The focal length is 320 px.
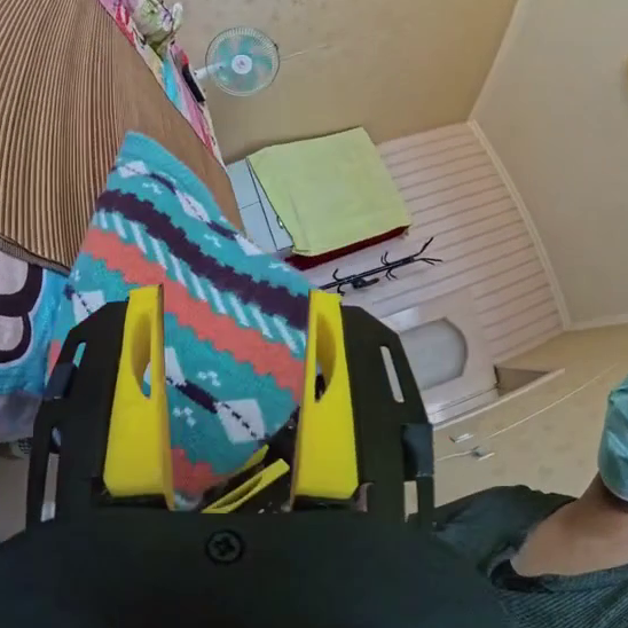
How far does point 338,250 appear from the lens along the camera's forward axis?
90.48 inches

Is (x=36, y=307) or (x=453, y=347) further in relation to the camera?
(x=453, y=347)

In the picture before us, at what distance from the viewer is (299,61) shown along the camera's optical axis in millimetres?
1569

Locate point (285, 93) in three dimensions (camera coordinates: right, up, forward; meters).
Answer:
(-0.116, 1.400, 1.776)

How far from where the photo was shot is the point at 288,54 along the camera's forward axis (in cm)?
149.2

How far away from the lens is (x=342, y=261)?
2402mm

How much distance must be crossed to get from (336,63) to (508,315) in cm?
221.5

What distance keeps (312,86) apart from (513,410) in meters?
2.164

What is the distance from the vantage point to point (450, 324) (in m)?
2.411

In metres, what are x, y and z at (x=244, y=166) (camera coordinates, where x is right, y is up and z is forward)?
(-0.471, 1.070, 2.160)

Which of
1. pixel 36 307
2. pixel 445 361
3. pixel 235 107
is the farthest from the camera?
pixel 445 361

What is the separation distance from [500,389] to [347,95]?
2.380 m

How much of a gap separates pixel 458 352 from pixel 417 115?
1911 millimetres

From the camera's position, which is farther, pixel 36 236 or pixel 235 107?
pixel 235 107

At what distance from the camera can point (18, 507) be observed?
1.561 ft

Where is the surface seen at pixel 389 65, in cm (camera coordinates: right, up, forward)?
(59.5, 162.3, 178.6)

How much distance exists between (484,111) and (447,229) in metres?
1.211

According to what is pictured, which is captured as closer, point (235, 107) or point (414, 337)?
point (235, 107)

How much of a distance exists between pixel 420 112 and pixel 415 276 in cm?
136.2

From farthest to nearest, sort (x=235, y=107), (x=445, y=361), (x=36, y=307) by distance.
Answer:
(x=445, y=361) > (x=235, y=107) > (x=36, y=307)

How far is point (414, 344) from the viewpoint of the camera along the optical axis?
93.96 inches

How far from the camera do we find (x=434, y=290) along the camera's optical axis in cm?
243.3

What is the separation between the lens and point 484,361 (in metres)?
2.389
